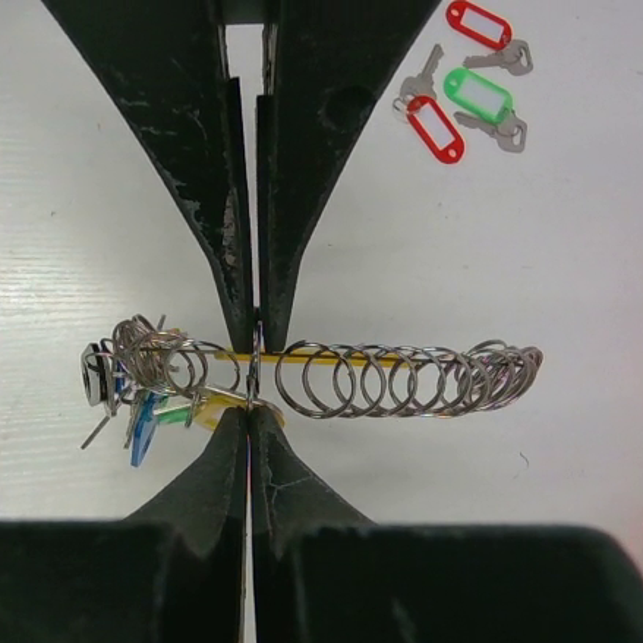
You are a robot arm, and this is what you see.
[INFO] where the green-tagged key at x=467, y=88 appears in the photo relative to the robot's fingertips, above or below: above
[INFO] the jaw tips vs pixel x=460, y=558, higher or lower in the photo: higher
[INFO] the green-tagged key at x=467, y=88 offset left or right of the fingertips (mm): right 142
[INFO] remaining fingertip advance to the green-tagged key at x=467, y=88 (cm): 29
